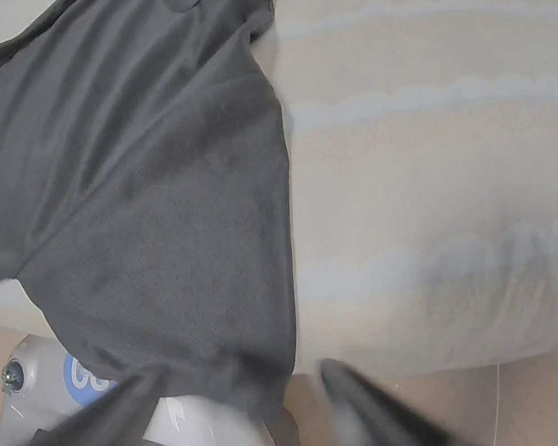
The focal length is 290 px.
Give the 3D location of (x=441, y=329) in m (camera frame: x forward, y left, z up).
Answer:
(0.112, -0.069, -0.044)

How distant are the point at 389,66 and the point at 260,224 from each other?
10.9cm

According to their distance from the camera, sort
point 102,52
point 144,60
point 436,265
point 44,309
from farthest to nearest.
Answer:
1. point 102,52
2. point 144,60
3. point 44,309
4. point 436,265

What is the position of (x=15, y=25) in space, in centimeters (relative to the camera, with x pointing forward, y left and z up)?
(31.2, 45.0, 35.5)

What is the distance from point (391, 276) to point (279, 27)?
16.0 centimetres

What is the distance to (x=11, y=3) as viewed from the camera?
412mm

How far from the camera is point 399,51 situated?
14.3cm

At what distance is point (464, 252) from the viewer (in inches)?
4.26

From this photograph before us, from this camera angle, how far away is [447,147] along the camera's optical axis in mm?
121

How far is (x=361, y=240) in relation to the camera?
0.12 metres

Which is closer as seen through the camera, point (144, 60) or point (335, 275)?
point (335, 275)

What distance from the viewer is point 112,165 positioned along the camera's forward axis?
14.1 centimetres

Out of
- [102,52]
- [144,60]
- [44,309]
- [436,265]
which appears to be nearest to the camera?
[436,265]

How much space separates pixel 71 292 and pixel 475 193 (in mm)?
204

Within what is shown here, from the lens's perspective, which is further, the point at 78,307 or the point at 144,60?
the point at 144,60

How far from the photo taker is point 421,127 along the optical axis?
0.13 metres

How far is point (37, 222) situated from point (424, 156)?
0.22m

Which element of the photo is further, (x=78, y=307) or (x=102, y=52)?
(x=102, y=52)

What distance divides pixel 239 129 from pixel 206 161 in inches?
0.85

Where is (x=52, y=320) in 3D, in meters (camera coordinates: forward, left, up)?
(0.141, 0.139, -0.063)

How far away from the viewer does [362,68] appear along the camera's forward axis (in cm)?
14.2

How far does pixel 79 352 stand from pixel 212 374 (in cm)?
10.1

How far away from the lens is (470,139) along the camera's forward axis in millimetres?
120
